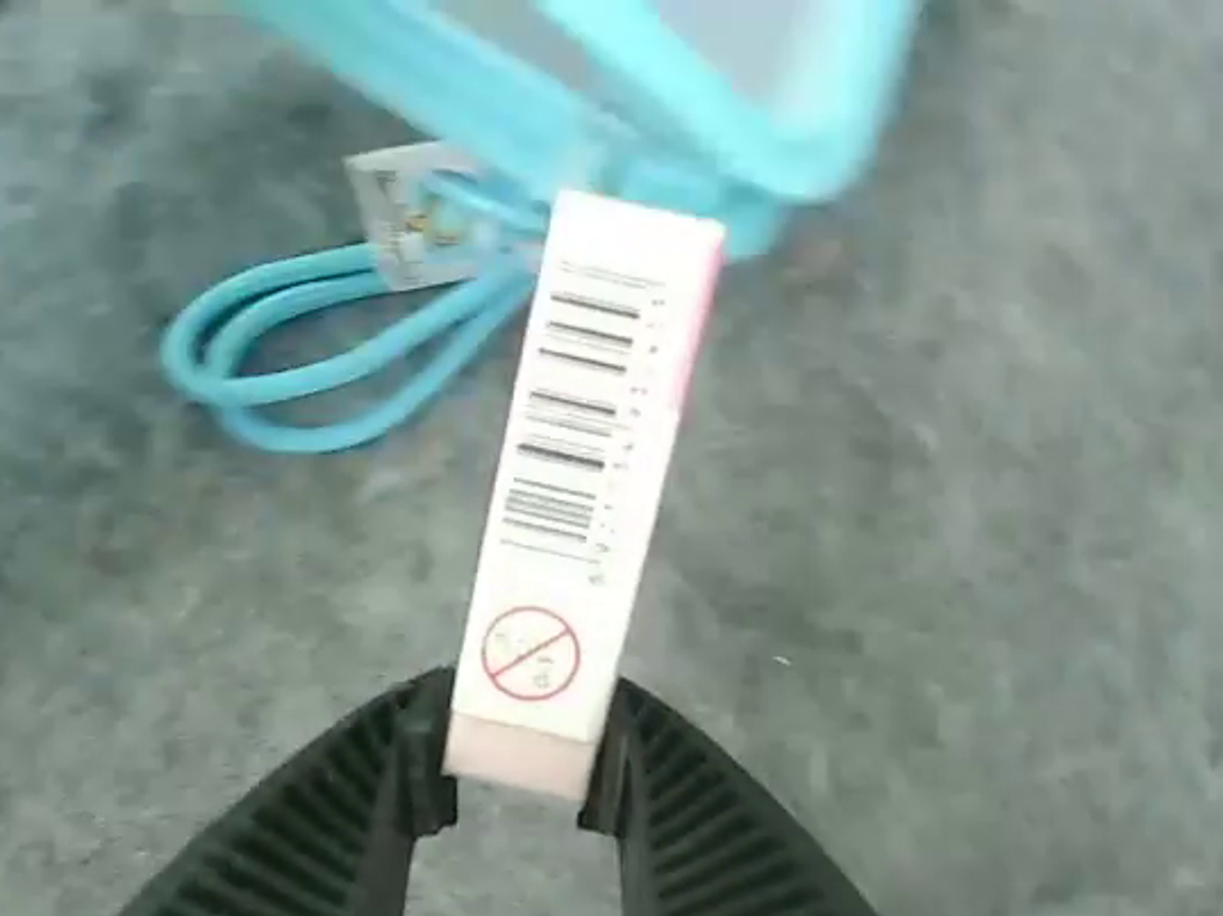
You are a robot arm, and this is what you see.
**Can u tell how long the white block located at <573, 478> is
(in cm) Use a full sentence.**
Measured end to end, the white block located at <573, 478> is approximately 6.4 cm.

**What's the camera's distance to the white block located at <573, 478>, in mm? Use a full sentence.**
In camera coordinates, the white block located at <573, 478> has a depth of 108 mm.

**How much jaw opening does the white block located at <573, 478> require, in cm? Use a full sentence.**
Width-wise, the white block located at <573, 478> comes in at 1.7 cm.

